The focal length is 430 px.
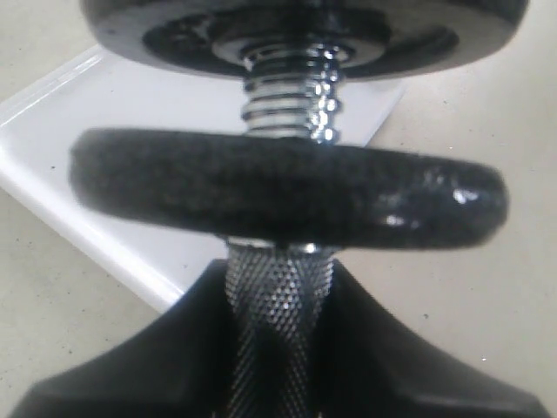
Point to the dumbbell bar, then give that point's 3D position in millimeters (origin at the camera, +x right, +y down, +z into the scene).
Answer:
(278,323), at (0, 28, 90)

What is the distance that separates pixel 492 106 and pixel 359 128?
0.114 m

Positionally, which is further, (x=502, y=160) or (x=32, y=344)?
(x=502, y=160)

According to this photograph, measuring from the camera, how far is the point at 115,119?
0.304m

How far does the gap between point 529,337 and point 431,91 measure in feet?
0.637

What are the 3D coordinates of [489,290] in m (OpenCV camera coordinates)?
(0.128, 0.061, 0.261)

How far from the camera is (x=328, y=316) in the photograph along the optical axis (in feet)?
0.314

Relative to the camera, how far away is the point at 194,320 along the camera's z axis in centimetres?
8.2

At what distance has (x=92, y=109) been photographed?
0.308 m

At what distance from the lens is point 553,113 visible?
13.72 inches

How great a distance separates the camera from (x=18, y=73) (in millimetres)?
320

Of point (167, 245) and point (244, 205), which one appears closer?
point (244, 205)

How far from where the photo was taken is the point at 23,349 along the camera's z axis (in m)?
0.220

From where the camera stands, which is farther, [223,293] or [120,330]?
[120,330]

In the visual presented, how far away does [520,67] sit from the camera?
0.376 metres

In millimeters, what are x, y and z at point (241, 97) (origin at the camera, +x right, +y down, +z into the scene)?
(-27, -70, 324)

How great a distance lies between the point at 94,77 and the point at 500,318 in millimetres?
320

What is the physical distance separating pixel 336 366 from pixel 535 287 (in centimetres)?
22.9
